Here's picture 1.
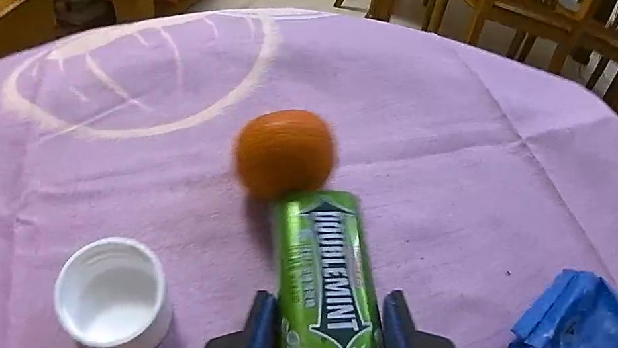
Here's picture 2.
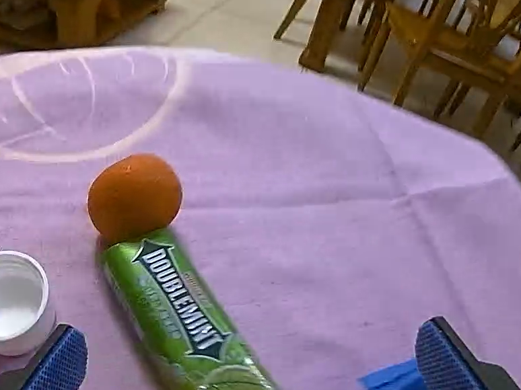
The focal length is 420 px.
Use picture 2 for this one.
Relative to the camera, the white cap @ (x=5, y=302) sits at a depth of 0.136 metres.
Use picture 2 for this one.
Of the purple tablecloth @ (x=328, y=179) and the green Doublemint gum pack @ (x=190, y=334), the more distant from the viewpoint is the purple tablecloth.
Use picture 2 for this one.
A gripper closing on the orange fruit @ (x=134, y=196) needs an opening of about 0.036 metres.
